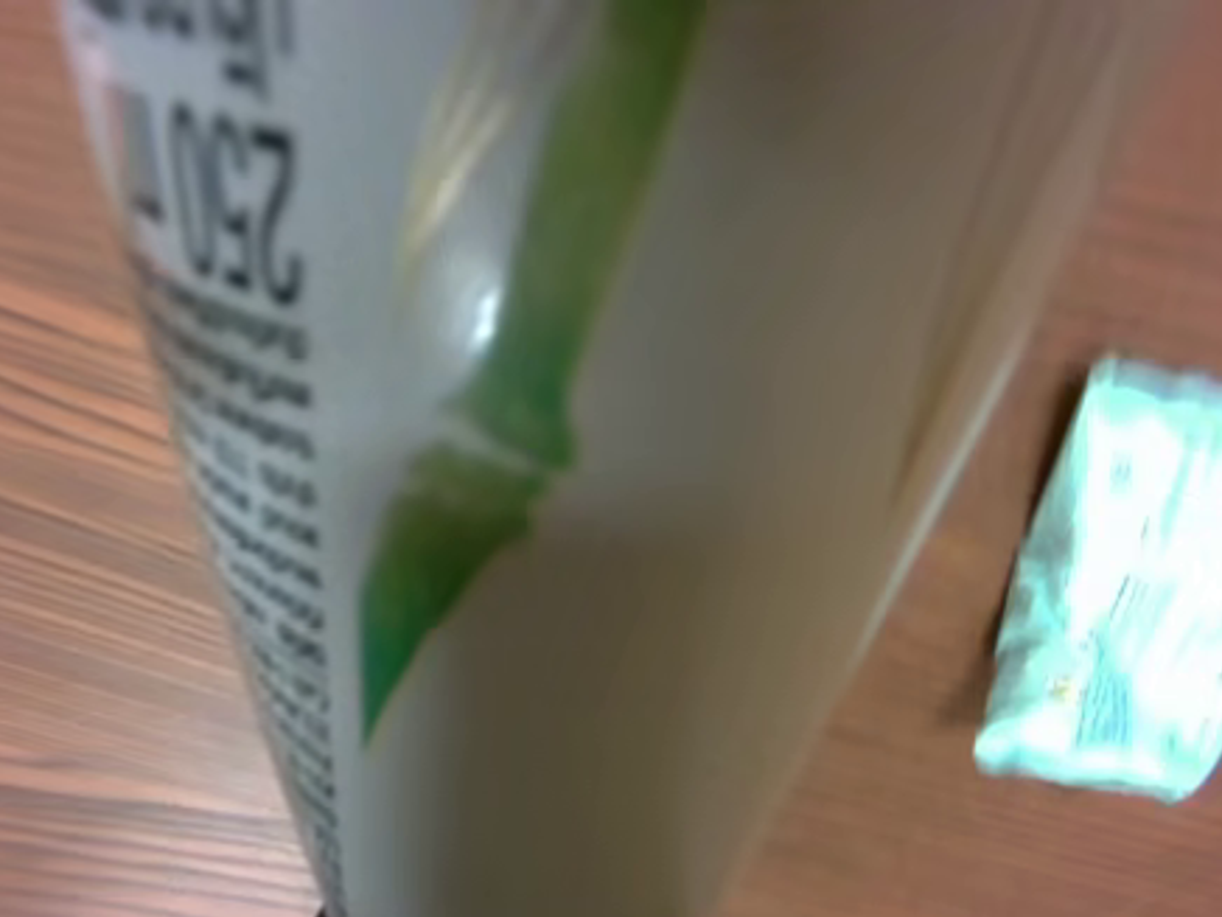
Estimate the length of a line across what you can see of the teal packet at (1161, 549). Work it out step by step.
Physical span ~ 12.9 cm
Opposite edges: (1095, 785), (1209, 380)
Span in pixels = sqrt((1209 - 1095)**2 + (785 - 380)**2) = 421 px
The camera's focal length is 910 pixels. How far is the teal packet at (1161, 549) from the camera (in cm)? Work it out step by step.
Depth = focal length * physical span / span in pixels = 910 * 12.9 / 421 = 27.9 cm
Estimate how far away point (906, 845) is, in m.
0.32
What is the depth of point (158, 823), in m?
0.33
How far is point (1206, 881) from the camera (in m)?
0.33
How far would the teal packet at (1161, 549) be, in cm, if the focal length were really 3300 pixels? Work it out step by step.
Depth = focal length * physical span / span in pixels = 3300 * 12.9 / 421 = 101.1 cm
